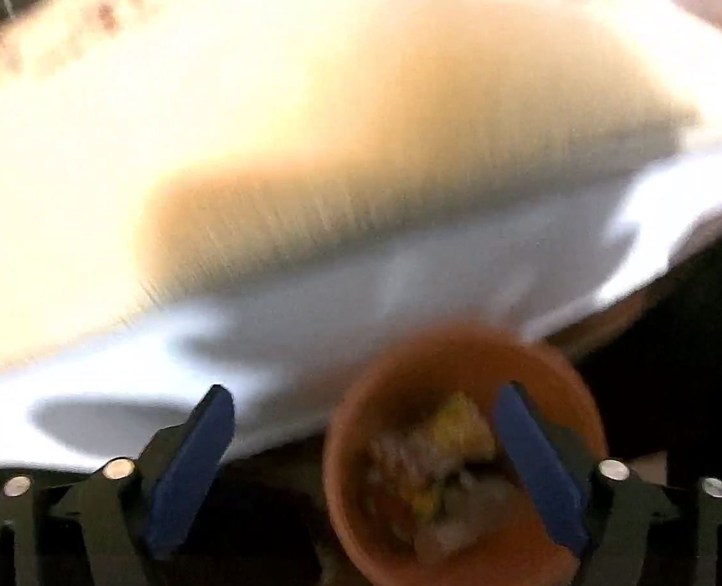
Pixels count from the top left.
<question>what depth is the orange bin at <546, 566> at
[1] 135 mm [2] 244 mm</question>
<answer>[2]</answer>
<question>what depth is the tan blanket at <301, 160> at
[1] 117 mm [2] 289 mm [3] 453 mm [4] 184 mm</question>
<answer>[1]</answer>
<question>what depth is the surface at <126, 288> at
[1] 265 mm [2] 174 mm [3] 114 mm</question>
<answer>[3]</answer>
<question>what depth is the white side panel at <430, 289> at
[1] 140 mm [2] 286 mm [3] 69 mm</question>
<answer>[2]</answer>
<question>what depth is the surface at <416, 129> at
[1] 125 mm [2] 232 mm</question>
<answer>[1]</answer>
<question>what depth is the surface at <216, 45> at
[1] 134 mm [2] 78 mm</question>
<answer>[1]</answer>
